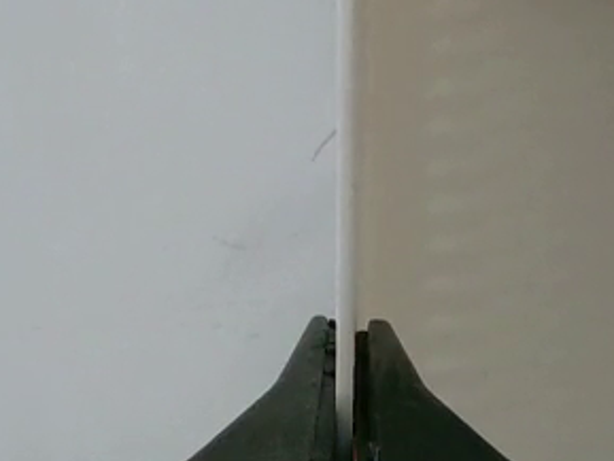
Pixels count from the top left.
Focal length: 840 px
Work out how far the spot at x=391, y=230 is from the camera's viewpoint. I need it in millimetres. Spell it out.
One hundred eighty millimetres.
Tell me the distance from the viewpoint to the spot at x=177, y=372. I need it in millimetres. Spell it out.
Seven hundred nine millimetres.
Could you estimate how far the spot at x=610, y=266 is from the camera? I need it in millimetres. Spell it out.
One hundred eighty-two millimetres.
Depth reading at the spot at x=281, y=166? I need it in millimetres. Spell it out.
Seven hundred eight millimetres.
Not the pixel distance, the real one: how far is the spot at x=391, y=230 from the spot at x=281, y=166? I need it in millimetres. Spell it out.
Five hundred thirty-three millimetres.
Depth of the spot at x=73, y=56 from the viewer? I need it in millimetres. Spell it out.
Six hundred ninety-one millimetres.
